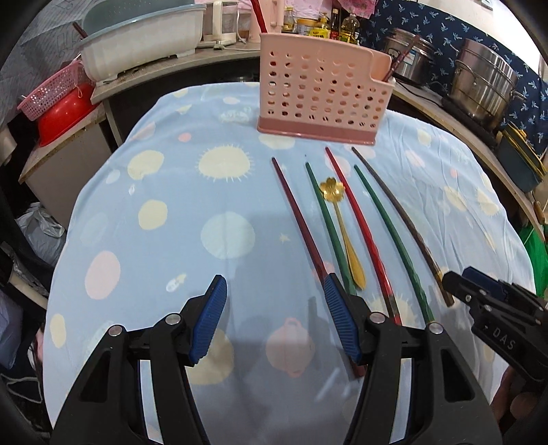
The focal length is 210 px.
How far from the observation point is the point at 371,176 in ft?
0.80

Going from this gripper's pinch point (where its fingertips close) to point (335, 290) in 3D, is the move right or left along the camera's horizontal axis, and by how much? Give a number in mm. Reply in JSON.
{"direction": "right", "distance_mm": 31}

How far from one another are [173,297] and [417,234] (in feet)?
0.81

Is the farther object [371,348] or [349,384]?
[349,384]

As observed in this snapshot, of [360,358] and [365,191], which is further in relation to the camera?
[365,191]

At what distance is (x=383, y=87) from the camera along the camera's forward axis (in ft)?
0.70

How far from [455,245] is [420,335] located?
0.679 ft

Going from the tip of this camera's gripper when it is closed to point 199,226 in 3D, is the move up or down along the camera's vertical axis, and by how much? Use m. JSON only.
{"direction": "up", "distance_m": 0.031}

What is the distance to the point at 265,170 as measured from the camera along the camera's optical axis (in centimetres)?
23.4

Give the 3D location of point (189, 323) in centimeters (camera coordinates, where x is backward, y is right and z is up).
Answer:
(-7.5, -3.5, -4.2)

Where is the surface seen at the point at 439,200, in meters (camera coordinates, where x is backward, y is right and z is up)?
(-0.231, 0.233, 0.031)

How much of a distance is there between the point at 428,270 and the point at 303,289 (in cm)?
13.6

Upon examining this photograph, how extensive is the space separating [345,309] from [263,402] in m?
0.10

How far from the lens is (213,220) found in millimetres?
190

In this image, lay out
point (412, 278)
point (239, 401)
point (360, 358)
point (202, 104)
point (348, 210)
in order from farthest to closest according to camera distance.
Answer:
point (202, 104) > point (348, 210) > point (412, 278) > point (239, 401) > point (360, 358)

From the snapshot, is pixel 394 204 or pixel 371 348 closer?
pixel 371 348

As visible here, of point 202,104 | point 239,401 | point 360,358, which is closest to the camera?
point 360,358

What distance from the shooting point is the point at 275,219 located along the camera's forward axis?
0.20 meters

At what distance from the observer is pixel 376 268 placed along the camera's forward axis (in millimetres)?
169

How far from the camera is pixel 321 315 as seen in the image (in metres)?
0.15

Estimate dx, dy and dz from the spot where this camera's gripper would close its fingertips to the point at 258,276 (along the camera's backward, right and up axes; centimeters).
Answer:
(-3.2, -1.3, -0.8)

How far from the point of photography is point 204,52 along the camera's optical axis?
1.651ft

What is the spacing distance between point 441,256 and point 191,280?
0.26 m

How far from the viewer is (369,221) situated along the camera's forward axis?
202 mm

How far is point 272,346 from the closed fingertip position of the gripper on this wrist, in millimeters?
53

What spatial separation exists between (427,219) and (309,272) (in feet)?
0.56

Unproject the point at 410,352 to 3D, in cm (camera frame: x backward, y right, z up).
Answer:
(-6.0, 5.5, -5.2)
